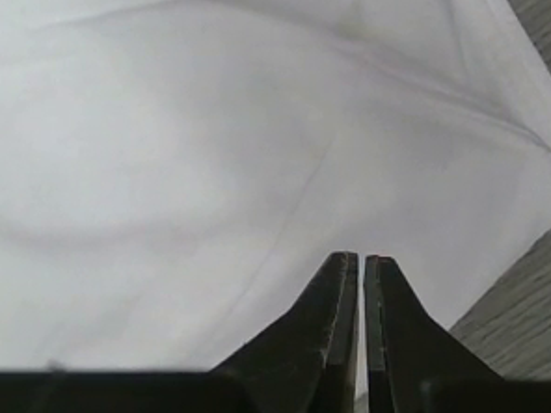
The spot at pixel <79, 198> — depth in cm?
Answer:
20.4
The spot at pixel <12, 43> — depth in cm?
Answer:
20.5
The spot at pixel <475, 201> — depth in cm?
Answer:
17.3
The spot at pixel <125, 162> — depth in cm?
Answer:
19.8
The spot at pixel <282, 239> — depth in cm?
Answer:
18.8
The spot at pixel <228, 127> — depth in cm?
Answer:
18.8
